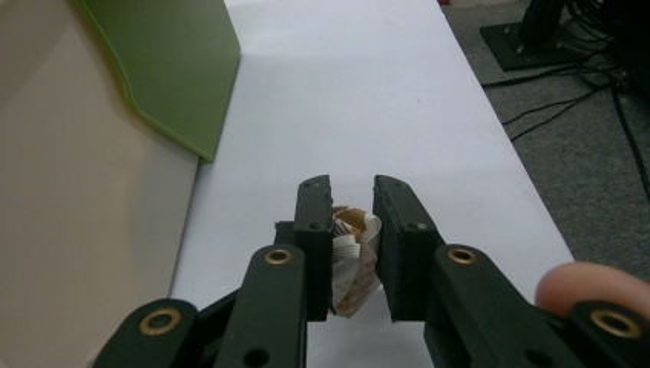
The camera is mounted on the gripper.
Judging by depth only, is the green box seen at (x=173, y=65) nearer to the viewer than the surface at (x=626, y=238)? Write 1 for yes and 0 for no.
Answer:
1
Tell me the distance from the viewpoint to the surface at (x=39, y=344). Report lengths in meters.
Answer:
Roughly 0.090m from the viewpoint.
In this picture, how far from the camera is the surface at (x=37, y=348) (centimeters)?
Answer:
I'd estimate 8.9cm.
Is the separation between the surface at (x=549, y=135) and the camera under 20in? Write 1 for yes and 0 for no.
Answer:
0
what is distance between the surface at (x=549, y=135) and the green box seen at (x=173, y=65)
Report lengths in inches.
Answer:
Around 44.9in, point to point.
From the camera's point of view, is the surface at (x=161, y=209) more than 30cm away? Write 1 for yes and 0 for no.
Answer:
0
